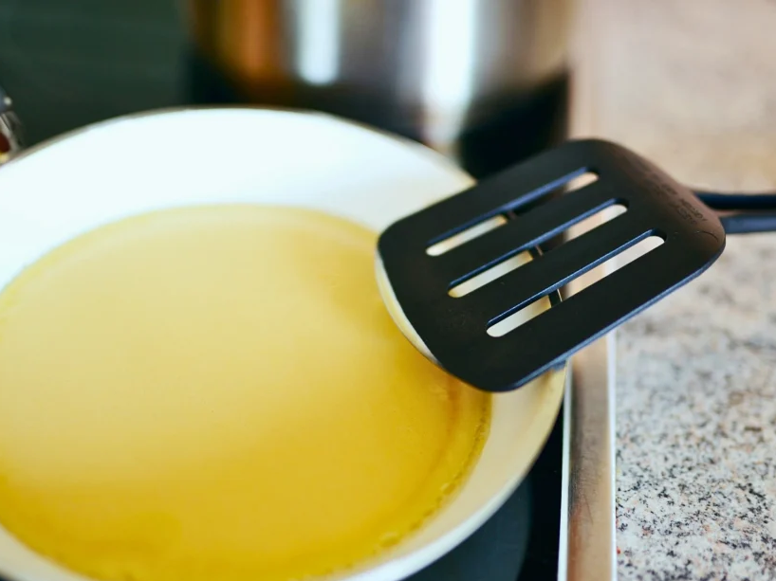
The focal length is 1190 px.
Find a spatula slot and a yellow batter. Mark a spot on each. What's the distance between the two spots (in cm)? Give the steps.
Spatula slot: at (577, 282), depth ≈ 40.8 cm
Yellow batter: at (210, 404), depth ≈ 38.4 cm
Offset across the image ≈ 12.8 cm
Depth offset = 40.8 − 38.4 = 2.4 cm
Total distance = √(offset across the image² + depth offset²) = √(12.8² + 2.4²) = 13.0 cm
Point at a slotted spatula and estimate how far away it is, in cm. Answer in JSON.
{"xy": [561, 263], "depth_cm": 37.9}
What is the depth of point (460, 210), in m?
0.40
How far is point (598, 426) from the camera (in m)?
0.37
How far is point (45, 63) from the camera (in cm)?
49.9
